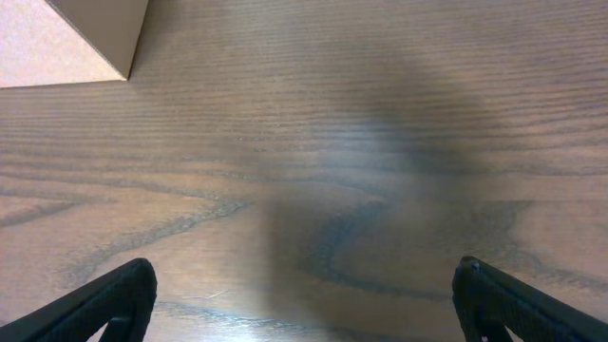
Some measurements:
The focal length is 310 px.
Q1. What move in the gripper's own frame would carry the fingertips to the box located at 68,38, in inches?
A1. Left by 5.9 inches, up by 2.6 inches and forward by 5.5 inches

